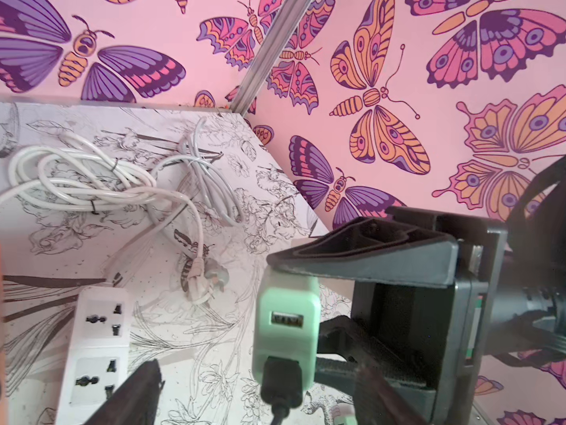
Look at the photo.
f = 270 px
The end effector points straight at the green adapter after shifting 0.01 meters to the right and 0.01 meters up.
Ignoring sideways offset, the white power strip is ahead of the fingertips along the gripper's pointing direction by 0.10 meters.
Seen from the camera, the green adapter lies at a depth of 0.11 meters.
To line the gripper up with the white power strip, it needs to move 0.14 meters to the left.
